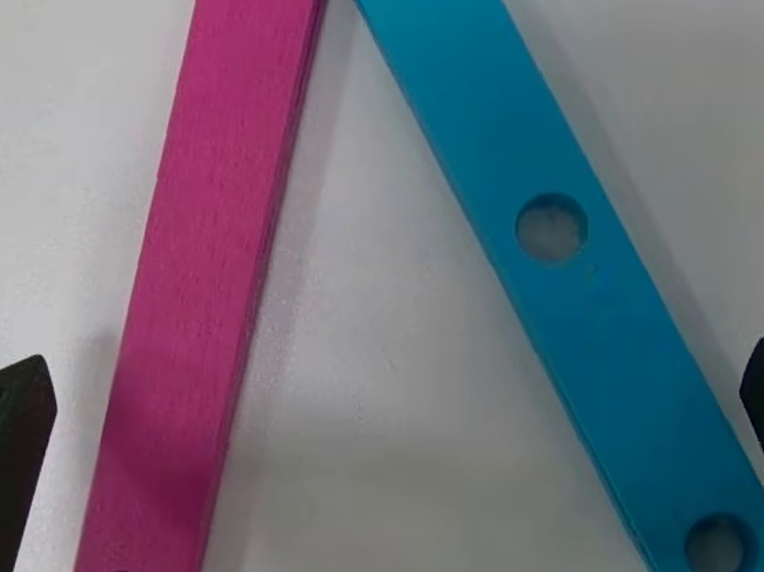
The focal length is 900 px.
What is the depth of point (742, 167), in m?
0.130
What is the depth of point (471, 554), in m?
0.134
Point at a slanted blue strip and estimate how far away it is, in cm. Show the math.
Location: (642, 406)
Endpoints: (502, 280), (617, 218)
Span in the image = √((617 - 502)² + (280 - 218)²) = 131 px
Actual span ≈ 1.8 cm
Distance from the camera = focal length × actual span / span in the image = 900 × 1.8 / 131 = 12.4 cm
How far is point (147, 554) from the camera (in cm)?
13.3
